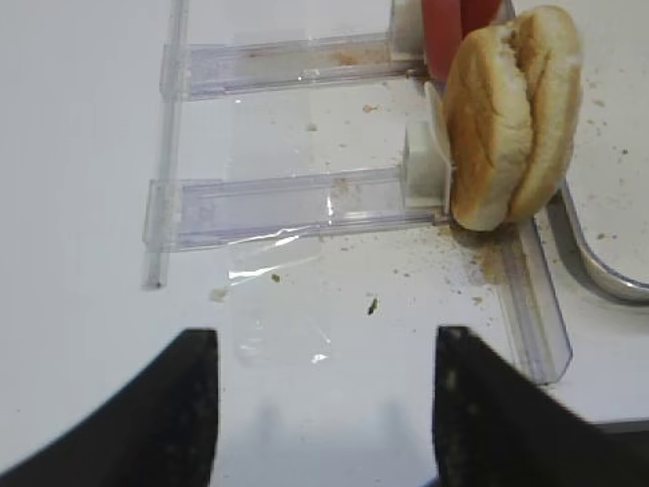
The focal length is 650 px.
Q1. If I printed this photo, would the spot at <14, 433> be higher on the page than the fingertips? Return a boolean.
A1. False.

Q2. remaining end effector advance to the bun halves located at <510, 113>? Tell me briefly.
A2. 144 millimetres from the fingertips.

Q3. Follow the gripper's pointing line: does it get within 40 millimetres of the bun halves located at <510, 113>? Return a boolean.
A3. false

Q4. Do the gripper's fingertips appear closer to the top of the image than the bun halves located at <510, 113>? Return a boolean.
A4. False.

